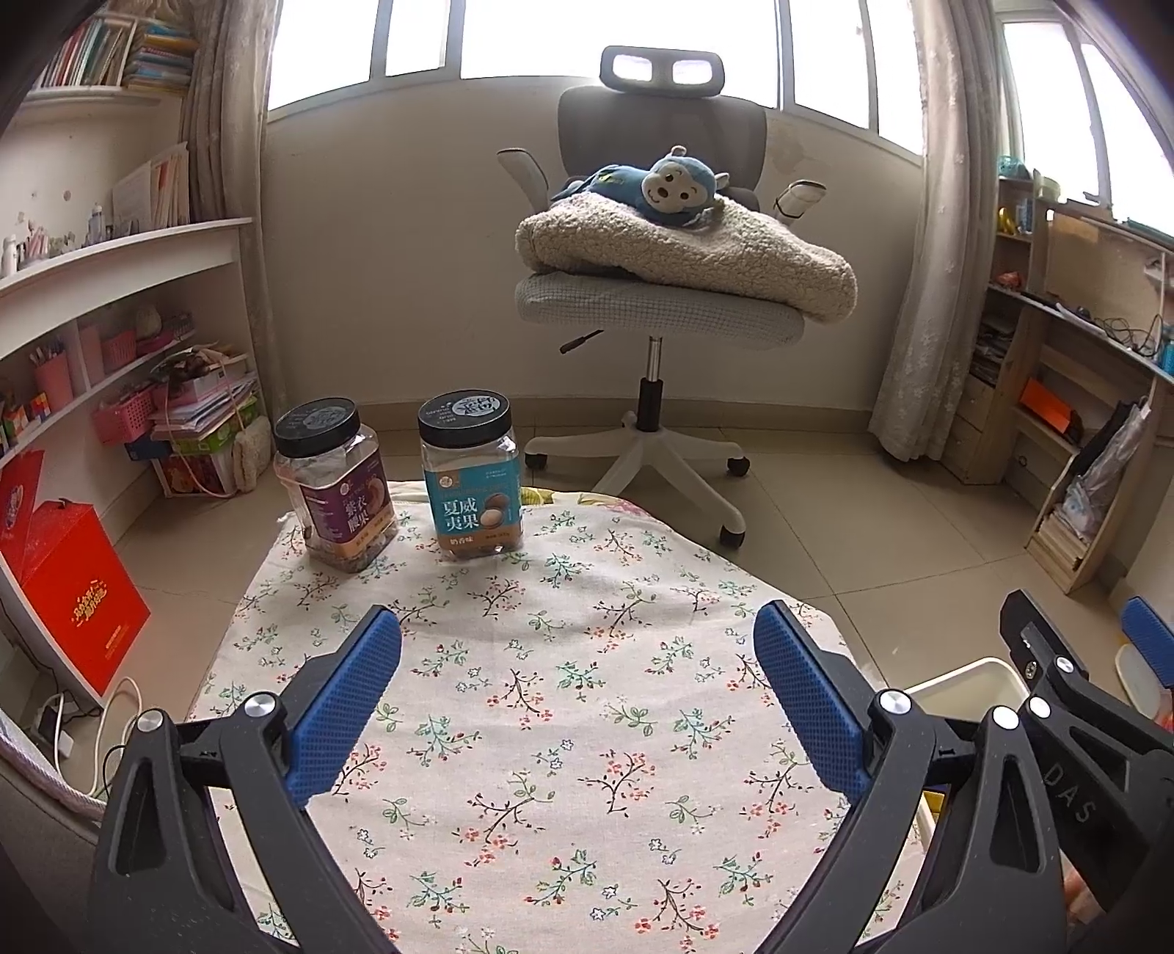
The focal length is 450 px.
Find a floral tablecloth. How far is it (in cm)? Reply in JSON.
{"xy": [543, 704], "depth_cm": 33.2}
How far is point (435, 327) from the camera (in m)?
1.182
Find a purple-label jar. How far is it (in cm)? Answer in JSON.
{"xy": [333, 483], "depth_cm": 38.7}
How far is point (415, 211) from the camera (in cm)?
99.7
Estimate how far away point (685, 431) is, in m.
1.377
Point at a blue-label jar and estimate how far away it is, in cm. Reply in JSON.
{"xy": [473, 477], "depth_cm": 42.1}
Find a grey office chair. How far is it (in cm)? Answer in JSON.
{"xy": [654, 309], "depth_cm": 62.0}
